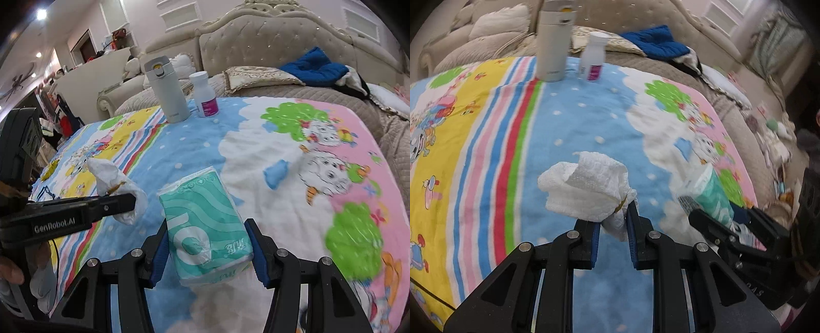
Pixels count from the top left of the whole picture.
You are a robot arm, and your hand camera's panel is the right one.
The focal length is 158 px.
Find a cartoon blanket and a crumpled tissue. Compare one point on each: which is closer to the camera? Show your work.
Cartoon blanket: at (569, 120), depth ≈ 20.8 cm
Crumpled tissue: at (589, 191), depth ≈ 8.4 cm
Depths: 8.4 < 20.8
Answer: crumpled tissue
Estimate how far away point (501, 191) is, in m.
0.14
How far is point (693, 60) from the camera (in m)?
0.89
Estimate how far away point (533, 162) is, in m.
0.16
